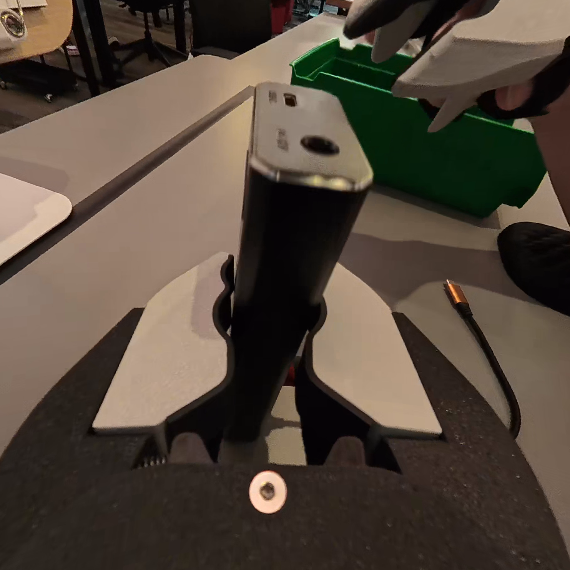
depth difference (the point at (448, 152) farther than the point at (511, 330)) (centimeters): 6.8
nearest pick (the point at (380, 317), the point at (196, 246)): point at (380, 317)
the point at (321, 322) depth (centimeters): 9.1
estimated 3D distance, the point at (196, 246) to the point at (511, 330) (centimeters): 28.0
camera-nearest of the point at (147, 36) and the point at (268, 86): point at (268, 86)
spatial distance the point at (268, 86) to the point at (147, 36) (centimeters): 311.3
